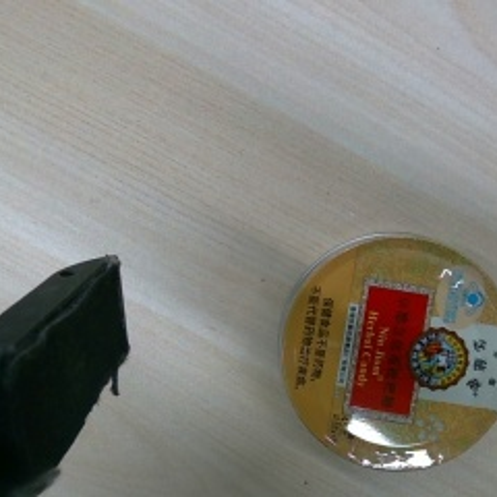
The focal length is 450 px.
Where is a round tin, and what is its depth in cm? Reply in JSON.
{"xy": [400, 342], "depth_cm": 12.5}
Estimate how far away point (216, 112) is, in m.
0.15
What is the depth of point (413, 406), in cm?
12.6
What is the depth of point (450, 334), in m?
0.12
